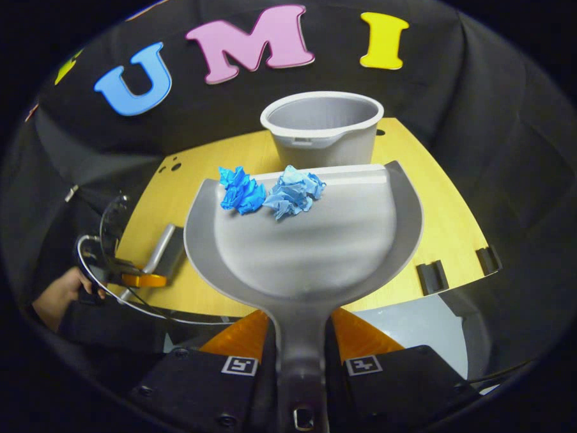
viewer distance to the point at (453, 261):
31.2 cm
camera-nearest of the point at (156, 270) and the point at (192, 254):
The point at (192, 254)
the point at (399, 296) distance from viewpoint:
30.9 cm
the point at (154, 240) camera depth:
49.9 cm
estimated depth of the point at (298, 362):
7.7 cm
distance from camera to the point at (434, 300):
72.6 cm
3D distance between the point at (453, 261) and the point at (399, 296):
15.3 cm
